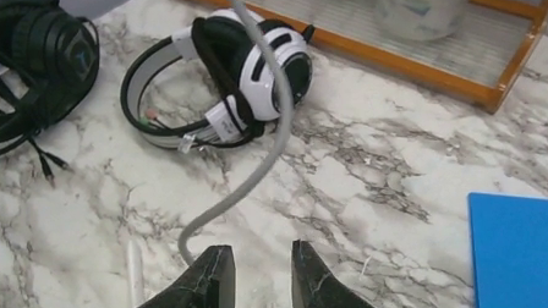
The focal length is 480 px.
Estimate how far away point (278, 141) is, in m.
0.510
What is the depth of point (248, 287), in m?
0.424
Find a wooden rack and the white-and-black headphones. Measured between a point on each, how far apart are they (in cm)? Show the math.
Wooden rack: at (504, 27), depth: about 58.6 cm
White-and-black headphones: at (217, 39), depth: about 50.0 cm
Gap in the image plane: about 34.6 cm
Depth gap = 58.6 - 50.0 = 8.6 cm
Distance = sqrt(gap in the image plane^2 + depth gap^2) = sqrt(34.6^2 + 8.6^2) = 35.7 cm
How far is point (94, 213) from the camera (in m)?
0.486
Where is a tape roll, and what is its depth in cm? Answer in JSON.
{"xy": [434, 3], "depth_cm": 54.8}
